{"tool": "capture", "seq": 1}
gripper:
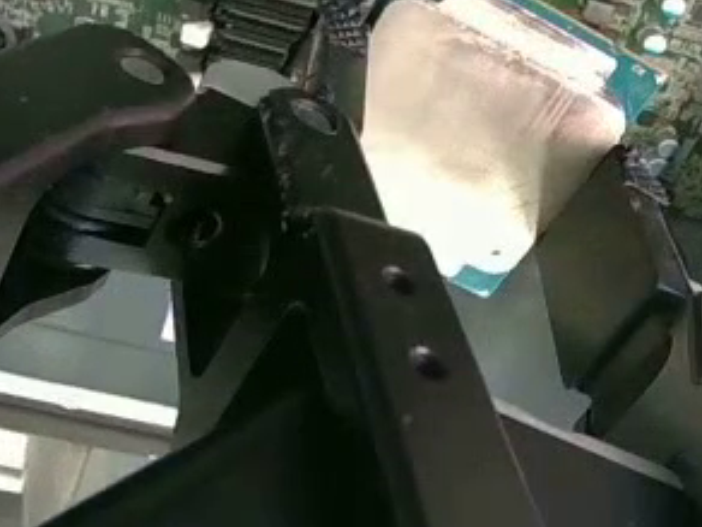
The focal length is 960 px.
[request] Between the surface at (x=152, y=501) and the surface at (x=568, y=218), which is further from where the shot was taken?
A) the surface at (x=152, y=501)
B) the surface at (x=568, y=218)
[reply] B)
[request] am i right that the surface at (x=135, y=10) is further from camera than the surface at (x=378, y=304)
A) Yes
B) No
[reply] A)
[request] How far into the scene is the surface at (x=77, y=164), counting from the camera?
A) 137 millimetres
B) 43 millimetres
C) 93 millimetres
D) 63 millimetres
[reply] C)
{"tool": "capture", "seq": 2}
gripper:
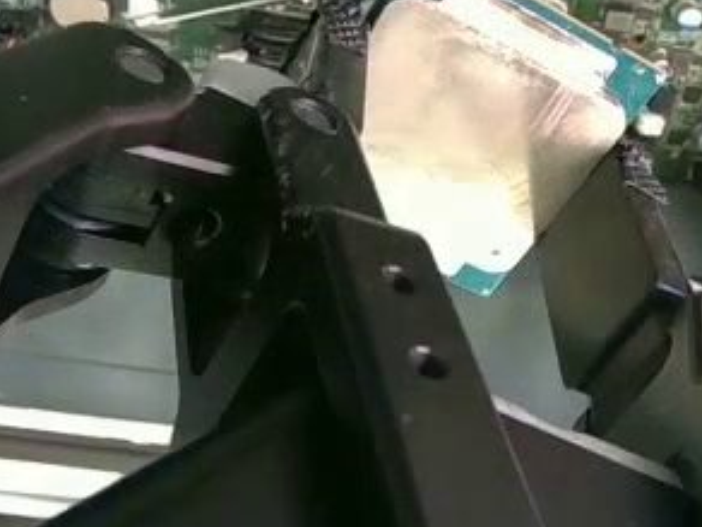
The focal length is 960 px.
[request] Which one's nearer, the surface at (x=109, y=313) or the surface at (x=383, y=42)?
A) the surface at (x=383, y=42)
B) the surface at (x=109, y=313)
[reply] A)
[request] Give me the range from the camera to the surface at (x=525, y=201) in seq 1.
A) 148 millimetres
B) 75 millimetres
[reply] A)
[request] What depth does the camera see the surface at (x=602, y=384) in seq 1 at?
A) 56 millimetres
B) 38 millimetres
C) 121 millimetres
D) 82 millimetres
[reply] C)
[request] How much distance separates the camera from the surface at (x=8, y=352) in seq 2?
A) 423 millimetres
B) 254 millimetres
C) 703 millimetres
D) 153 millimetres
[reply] B)
